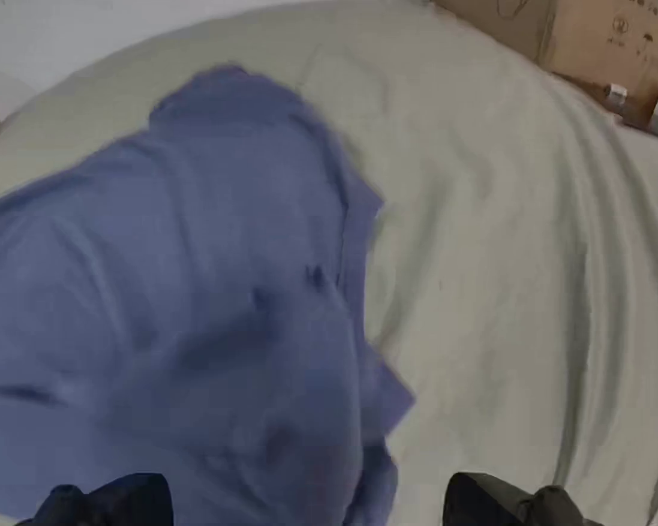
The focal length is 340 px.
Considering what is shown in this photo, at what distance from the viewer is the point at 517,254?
0.734 feet

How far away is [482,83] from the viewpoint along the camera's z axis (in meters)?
0.404

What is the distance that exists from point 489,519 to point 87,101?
827mm

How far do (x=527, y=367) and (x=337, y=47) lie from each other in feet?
1.749

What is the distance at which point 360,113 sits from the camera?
345 millimetres

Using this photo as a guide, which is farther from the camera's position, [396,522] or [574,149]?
[574,149]

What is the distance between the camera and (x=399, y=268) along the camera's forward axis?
22.1 cm

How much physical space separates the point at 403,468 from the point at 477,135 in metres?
0.309

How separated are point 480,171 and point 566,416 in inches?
8.23

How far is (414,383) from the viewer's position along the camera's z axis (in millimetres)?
174

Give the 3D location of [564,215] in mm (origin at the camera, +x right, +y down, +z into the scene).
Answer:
(199, -49, 248)

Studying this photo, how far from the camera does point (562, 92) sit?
416mm

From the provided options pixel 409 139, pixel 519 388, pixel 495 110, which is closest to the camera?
pixel 519 388

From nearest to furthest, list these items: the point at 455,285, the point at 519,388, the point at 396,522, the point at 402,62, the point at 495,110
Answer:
the point at 396,522, the point at 519,388, the point at 455,285, the point at 495,110, the point at 402,62

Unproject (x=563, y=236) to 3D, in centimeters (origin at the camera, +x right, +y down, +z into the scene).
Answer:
(18.6, -2.9, 23.4)

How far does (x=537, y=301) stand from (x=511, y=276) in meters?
0.025

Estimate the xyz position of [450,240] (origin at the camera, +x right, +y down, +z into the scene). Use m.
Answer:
(0.085, -0.018, 0.233)

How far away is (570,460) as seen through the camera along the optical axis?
0.138m

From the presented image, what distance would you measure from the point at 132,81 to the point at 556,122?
0.700 m

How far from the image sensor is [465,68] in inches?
17.21

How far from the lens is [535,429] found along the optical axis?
0.500 feet

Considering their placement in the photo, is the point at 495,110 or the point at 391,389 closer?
the point at 391,389

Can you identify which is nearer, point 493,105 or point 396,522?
point 396,522
